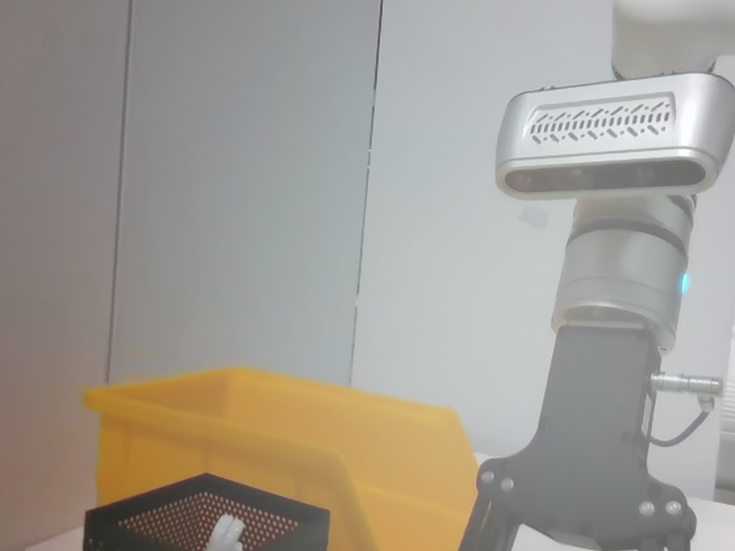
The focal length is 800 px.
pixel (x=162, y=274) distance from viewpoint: 63.8 cm
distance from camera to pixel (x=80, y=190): 55.7 cm
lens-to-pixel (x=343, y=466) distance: 39.2 cm
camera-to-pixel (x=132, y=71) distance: 59.2 cm
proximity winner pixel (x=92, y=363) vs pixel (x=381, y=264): pixel (x=92, y=363)
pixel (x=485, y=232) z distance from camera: 90.5 cm
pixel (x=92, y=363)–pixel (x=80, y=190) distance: 12.6 cm
